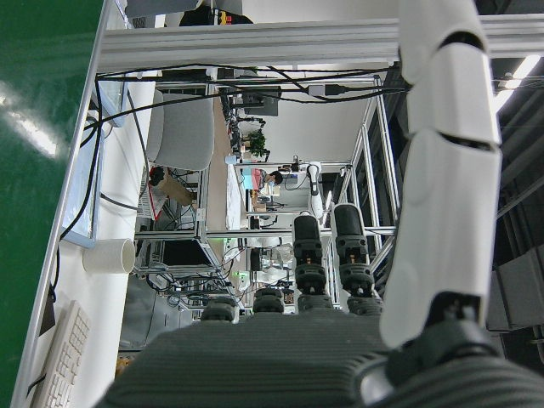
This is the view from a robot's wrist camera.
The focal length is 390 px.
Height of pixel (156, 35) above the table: 0.022 meters
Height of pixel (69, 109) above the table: 0.000 meters
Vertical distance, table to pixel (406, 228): 0.214 meters
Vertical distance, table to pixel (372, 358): 0.204 meters
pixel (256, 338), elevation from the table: 0.177 meters
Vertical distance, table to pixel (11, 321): 0.000 meters
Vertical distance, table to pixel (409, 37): 0.222 meters
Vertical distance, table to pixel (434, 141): 0.220 meters
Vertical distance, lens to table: 0.182 meters
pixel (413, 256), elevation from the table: 0.214 meters
